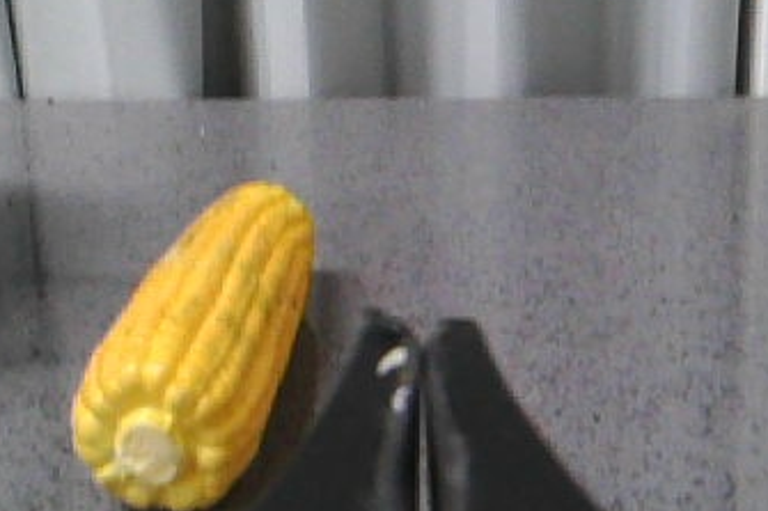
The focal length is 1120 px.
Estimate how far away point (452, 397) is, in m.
0.089
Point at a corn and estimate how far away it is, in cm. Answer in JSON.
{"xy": [182, 379], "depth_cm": 28.4}
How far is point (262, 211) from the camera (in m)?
0.393
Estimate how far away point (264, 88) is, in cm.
72.7
